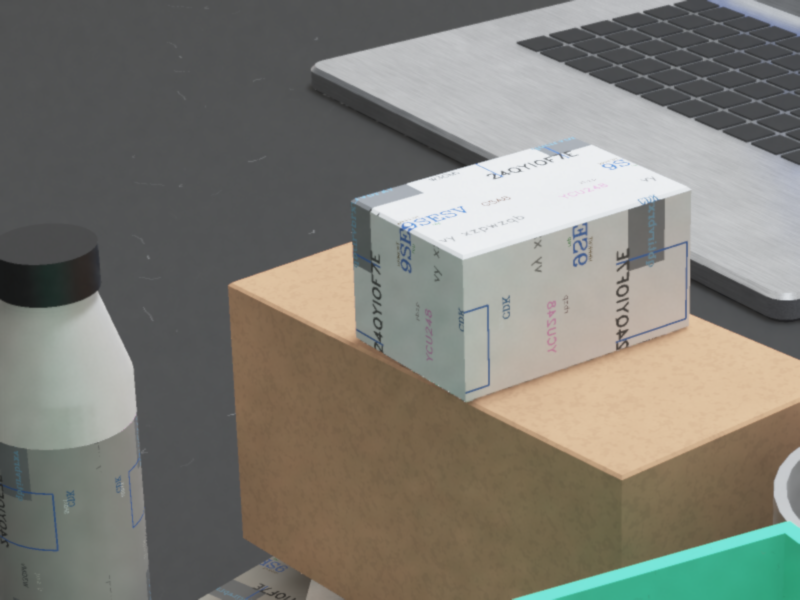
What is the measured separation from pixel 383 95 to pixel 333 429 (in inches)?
18.94

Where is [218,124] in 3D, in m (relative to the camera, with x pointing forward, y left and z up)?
(1.220, 0.082, 0.080)

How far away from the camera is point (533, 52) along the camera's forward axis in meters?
1.26

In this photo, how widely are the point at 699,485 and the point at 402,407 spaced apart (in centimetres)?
8.9

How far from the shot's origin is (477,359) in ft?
2.27

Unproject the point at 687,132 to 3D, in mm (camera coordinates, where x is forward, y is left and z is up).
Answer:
(1159, -124, 72)

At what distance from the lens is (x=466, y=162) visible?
1.16m

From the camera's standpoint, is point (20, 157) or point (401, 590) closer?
point (401, 590)

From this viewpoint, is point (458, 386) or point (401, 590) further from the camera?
point (401, 590)

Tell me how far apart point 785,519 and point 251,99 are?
0.65 m

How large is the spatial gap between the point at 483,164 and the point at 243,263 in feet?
1.14

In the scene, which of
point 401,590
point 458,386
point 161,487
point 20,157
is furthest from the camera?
point 20,157

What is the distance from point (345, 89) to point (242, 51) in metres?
0.10

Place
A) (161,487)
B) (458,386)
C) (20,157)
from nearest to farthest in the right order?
1. (458,386)
2. (161,487)
3. (20,157)

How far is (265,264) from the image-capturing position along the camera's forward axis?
107.0 cm

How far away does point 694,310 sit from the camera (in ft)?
3.34

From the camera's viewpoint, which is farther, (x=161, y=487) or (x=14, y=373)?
(x=161, y=487)

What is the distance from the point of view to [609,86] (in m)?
1.22

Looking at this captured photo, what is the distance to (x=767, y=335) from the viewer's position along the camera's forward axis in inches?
39.19

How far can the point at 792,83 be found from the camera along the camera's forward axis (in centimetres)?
120.9

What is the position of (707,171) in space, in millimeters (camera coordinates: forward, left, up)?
(1116, -128, 53)

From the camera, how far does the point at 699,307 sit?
102.0 centimetres

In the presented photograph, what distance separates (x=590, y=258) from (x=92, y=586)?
0.18 metres
